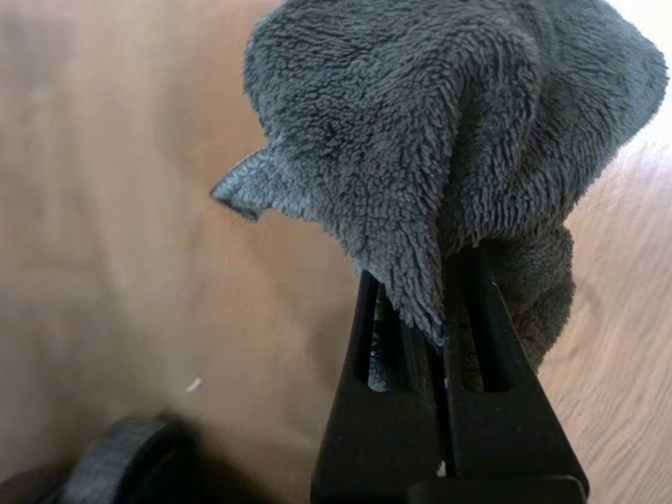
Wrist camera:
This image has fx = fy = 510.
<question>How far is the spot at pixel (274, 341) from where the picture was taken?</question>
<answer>49.7 cm</answer>
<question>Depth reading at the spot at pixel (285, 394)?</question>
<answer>51.8 cm</answer>
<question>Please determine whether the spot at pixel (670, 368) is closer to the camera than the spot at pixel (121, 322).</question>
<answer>yes</answer>
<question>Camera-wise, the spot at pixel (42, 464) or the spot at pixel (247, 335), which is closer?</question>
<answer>the spot at pixel (247, 335)</answer>
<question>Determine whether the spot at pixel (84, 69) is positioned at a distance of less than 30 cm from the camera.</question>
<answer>no</answer>
